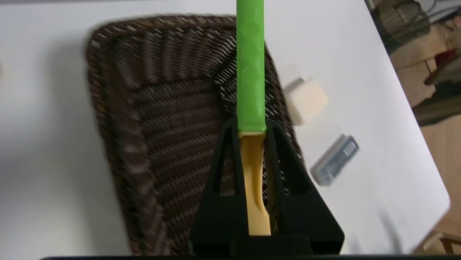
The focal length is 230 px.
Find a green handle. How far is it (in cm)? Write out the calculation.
Position in the image: (253, 105)
Endpoints: (237, 66), (264, 65)
Apparent span = √((264 − 237)² + (66 − 65)²) = 27 px
Physical span ≈ 1.4 cm
Distance from the camera = focal length × physical span ÷ apparent span = 230 × 1.4 ÷ 27 = 11.9 cm
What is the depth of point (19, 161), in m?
0.25
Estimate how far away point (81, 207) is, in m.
0.27
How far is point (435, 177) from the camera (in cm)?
63.8
